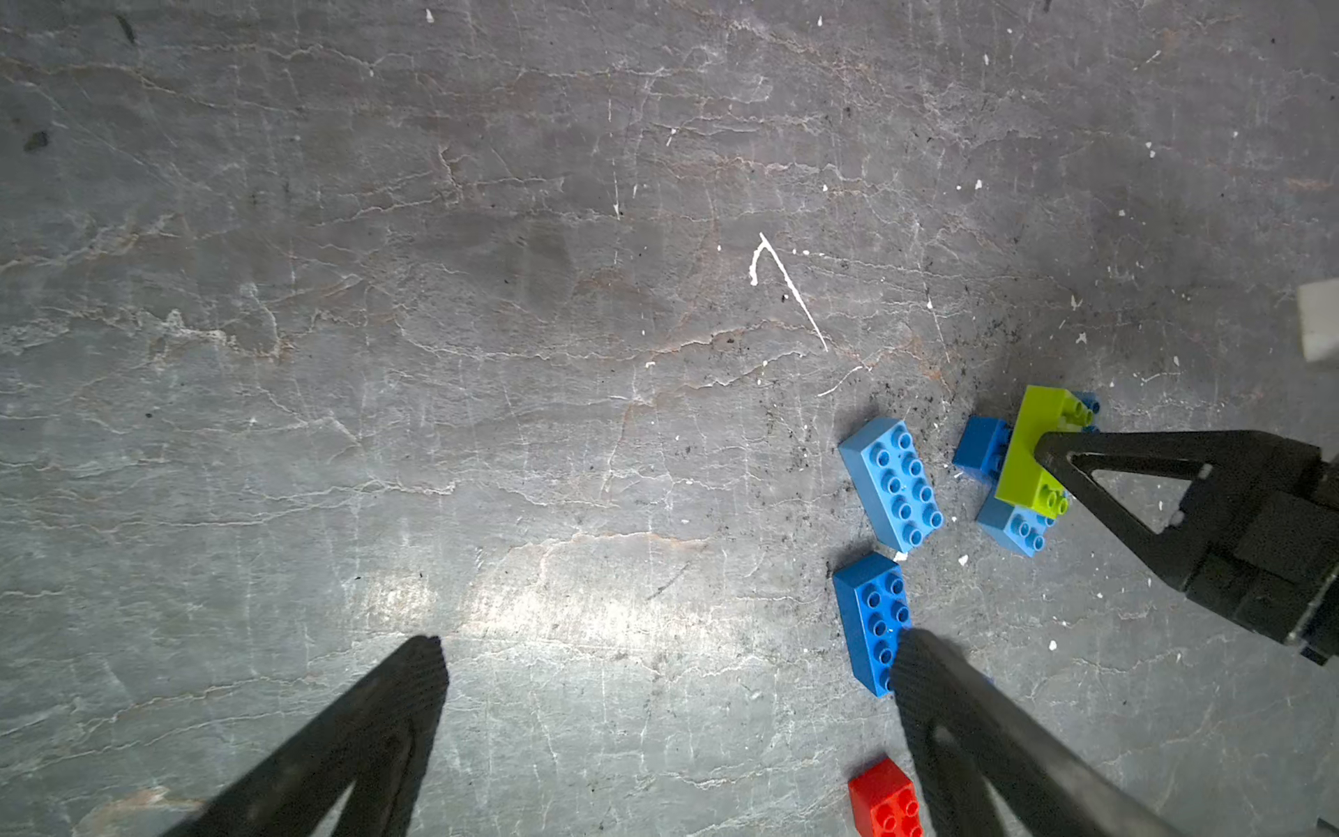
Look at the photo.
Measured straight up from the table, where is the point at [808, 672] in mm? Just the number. 0
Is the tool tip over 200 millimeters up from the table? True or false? false
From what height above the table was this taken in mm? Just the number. 218
